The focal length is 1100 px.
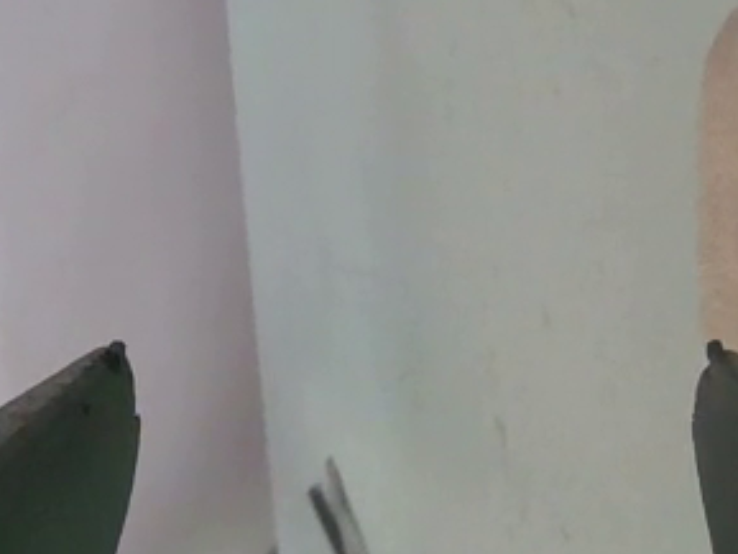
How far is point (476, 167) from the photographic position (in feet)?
1.396

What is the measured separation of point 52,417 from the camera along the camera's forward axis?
11.5cm

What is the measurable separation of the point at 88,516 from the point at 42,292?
84.8 cm

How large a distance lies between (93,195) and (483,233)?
1.918 feet

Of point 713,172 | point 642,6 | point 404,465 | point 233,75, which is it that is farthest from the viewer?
point 233,75

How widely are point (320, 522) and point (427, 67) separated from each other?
0.376m

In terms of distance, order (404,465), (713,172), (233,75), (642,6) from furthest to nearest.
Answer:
(233,75) > (404,465) > (642,6) > (713,172)

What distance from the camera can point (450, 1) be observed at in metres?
0.427

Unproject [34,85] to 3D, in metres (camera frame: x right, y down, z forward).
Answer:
(-0.272, -0.157, 0.910)

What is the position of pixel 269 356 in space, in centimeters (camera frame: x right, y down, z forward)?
(-7.7, 6.1, 87.2)

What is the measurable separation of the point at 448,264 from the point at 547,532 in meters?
0.123

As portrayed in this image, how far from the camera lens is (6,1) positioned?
35.14 inches

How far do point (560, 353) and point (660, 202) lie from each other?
0.087 metres

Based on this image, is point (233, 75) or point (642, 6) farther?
point (233, 75)

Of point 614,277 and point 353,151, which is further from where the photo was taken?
point 353,151

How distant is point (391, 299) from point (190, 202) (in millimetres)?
454

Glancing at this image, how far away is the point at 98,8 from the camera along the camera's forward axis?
2.998 feet

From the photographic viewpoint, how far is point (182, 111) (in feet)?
3.114

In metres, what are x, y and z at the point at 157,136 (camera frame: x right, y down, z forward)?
(-0.179, -0.120, 0.946)

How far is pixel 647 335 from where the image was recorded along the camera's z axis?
318mm

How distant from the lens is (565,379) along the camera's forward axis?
37.4cm

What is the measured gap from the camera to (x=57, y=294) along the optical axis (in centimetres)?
94.5

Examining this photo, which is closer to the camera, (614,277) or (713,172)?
(713,172)
